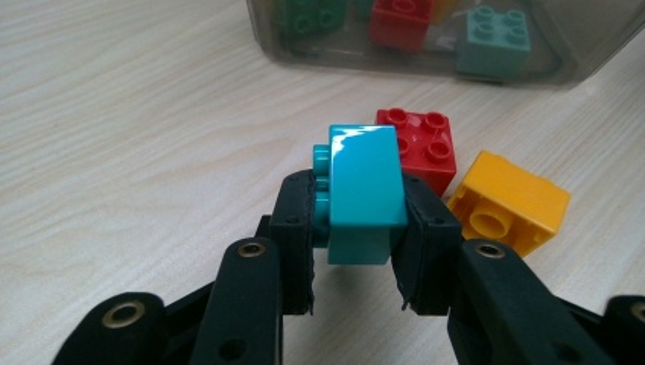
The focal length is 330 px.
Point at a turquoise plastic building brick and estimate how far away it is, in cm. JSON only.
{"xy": [359, 209], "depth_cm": 8.4}
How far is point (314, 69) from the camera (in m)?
0.193
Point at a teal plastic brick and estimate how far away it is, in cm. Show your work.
Pixel: (305, 17)
Opposite edges: (277, 18), (344, 18)
Apparent size = 344 − 277 = 67 px
Real size ≈ 3.4 cm
Depth = focal length × real size / apparent size = 330 × 3.4 / 67 = 16.7 cm
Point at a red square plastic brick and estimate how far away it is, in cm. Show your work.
Pixel: (423, 137)
Opposite edges: (407, 113), (448, 184)
Apparent size = √((448 − 407)² + (184 − 113)²) = 82 px
Real size ≈ 3.6 cm
Depth = focal length × real size / apparent size = 330 × 3.6 / 82 = 14.5 cm
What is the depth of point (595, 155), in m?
0.163
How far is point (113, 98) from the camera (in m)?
0.174
